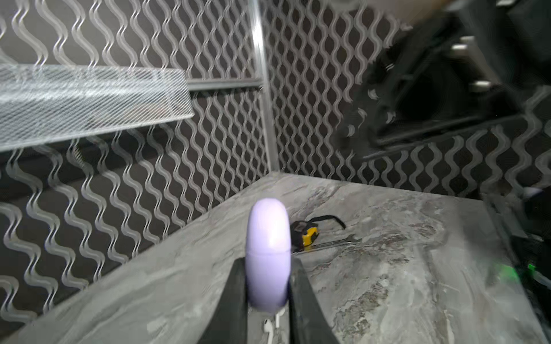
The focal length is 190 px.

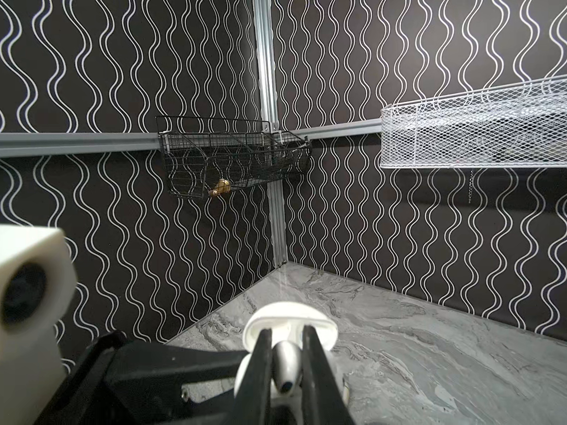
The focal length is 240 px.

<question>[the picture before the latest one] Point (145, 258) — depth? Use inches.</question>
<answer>19.2</answer>
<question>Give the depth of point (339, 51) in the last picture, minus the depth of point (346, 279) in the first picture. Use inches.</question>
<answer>9.6</answer>
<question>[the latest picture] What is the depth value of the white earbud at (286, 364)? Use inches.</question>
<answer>3.5</answer>
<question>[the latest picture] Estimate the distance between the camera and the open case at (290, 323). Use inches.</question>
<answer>4.5</answer>
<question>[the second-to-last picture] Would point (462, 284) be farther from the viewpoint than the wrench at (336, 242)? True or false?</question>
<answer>false</answer>
